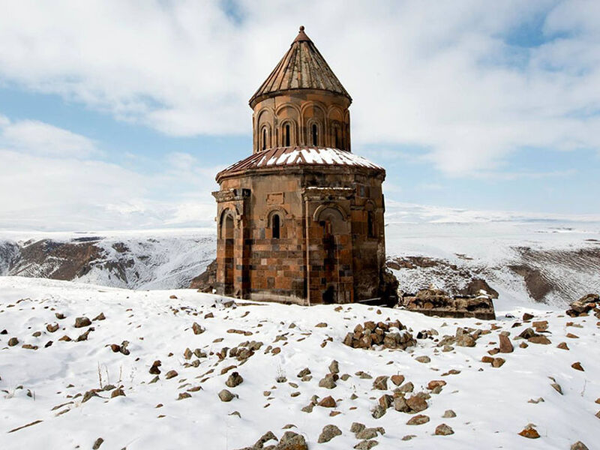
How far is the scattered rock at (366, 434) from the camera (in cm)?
386.0
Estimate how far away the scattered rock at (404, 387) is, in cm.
515.6
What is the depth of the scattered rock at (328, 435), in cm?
394.9
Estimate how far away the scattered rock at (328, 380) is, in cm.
548.0
